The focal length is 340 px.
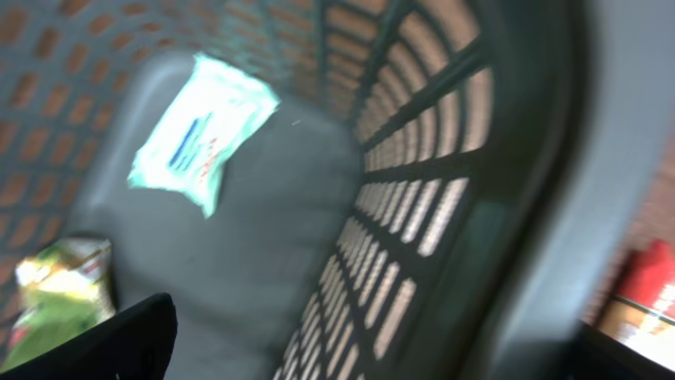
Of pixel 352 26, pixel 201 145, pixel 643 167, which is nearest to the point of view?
pixel 643 167

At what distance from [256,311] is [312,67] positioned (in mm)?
223

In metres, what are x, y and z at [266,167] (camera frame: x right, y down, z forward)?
(-0.067, -0.022, 0.317)

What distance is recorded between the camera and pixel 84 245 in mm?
297

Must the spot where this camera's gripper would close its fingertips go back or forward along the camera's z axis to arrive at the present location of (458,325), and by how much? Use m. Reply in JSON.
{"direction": "back", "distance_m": 0.018}

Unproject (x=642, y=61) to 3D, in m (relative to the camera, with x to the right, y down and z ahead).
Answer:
(0.058, -0.025, 0.065)

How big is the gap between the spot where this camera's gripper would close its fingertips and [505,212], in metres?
0.05

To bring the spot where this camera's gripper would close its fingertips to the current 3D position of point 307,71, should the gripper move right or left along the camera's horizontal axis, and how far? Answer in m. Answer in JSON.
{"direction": "left", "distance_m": 0.021}

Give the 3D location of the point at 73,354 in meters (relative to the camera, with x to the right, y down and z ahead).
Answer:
(-0.050, 0.031, 0.064)

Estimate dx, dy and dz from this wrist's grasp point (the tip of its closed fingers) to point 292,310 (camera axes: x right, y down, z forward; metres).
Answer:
(-0.042, 0.077, 0.222)

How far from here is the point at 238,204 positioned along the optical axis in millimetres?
317

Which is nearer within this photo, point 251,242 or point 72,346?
point 72,346

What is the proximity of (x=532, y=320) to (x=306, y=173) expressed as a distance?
26.2 centimetres

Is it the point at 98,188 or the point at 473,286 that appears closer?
the point at 473,286

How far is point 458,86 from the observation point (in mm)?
128

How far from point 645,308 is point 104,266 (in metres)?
0.49

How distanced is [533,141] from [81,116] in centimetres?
32.5

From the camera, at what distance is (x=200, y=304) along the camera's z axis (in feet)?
1.05

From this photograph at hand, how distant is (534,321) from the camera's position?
0.07 m

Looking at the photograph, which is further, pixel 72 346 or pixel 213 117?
pixel 213 117

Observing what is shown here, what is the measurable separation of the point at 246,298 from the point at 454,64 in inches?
10.79

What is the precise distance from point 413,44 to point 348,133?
0.17 meters

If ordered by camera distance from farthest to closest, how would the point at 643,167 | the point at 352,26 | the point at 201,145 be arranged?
the point at 201,145, the point at 352,26, the point at 643,167

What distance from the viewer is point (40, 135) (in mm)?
253

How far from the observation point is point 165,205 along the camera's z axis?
317mm

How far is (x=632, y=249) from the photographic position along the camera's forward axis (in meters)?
0.34

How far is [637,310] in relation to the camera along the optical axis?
31.2 centimetres
